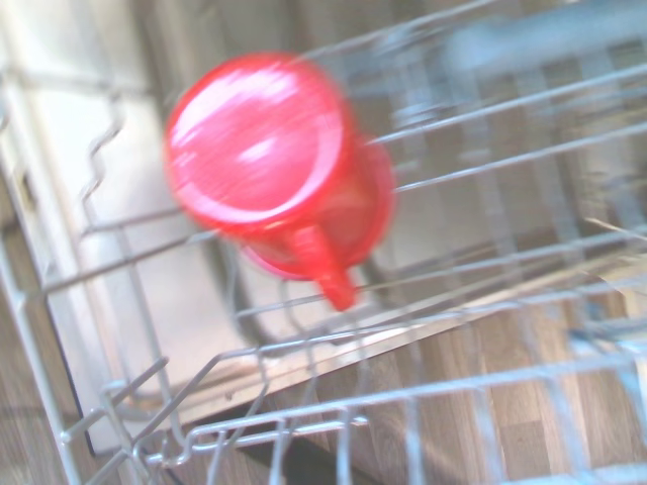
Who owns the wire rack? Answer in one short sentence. I can't tell from the photo who owns it.
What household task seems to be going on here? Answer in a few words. Loading or unloading a dishwasher
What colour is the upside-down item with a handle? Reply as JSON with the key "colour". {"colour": "red"}
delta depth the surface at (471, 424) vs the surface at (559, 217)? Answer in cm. 55.4 cm
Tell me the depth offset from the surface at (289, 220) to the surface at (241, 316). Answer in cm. 22.2 cm
